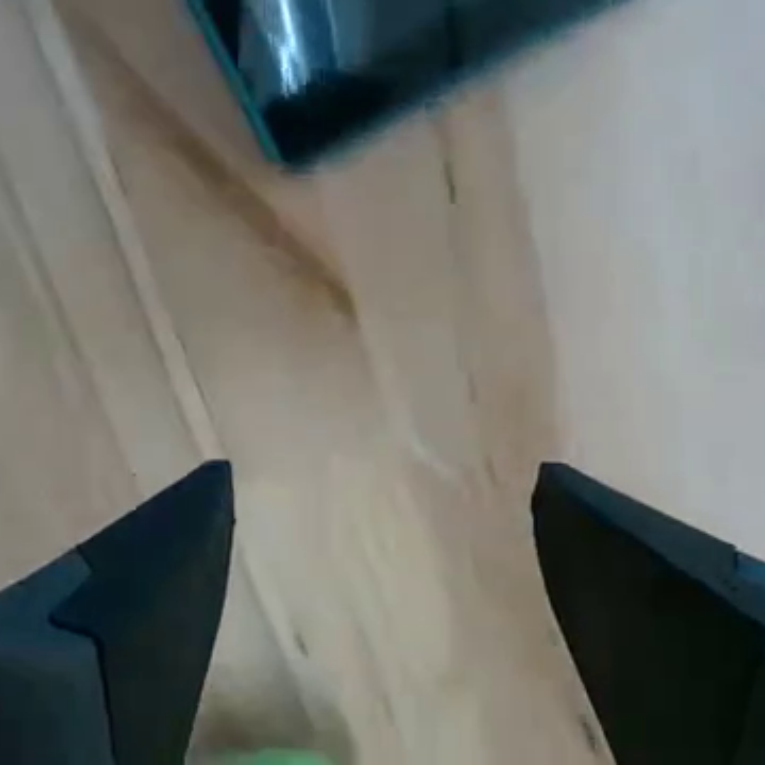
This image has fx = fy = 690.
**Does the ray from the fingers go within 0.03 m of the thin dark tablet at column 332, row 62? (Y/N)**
N.

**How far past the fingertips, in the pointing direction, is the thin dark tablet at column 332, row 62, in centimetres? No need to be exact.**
9 cm.

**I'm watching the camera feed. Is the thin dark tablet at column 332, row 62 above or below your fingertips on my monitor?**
Above.

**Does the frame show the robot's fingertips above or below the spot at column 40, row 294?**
Below.

